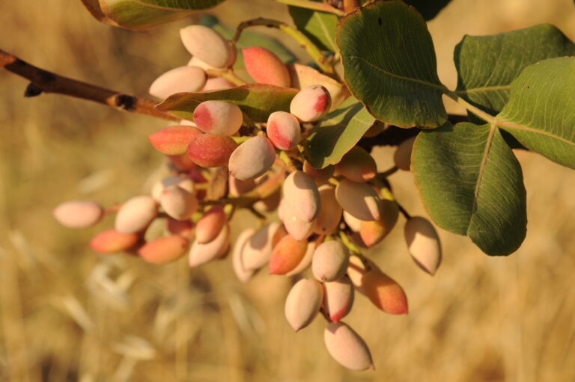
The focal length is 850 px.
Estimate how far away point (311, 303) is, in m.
0.280
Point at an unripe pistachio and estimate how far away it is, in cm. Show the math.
Pixel: (377, 286)
Edges: (350, 261), (406, 312)
Size in pixels = √((406 − 350)² + (312 − 261)²) = 76 px
True size ≈ 2.6 cm
Distance = focal length × true size / size in pixels = 850 × 2.6 / 76 = 29.1 cm
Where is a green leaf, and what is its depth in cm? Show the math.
Pixel: (236, 96)
Edges: (156, 106), (296, 93)
Size in pixels = √((296 − 156)² + (106 − 93)²) = 141 px
True size ≈ 4.3 cm
Distance = focal length × true size / size in pixels = 850 × 4.3 / 141 = 25.9 cm
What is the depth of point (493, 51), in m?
0.284
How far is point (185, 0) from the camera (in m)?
0.273
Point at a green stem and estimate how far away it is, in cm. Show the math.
Pixel: (292, 34)
Edges: (244, 21), (335, 71)
Size in pixels = √((335 − 244)² + (71 − 21)²) = 104 px
True size ≈ 3.6 cm
Distance = focal length × true size / size in pixels = 850 × 3.6 / 104 = 29.4 cm
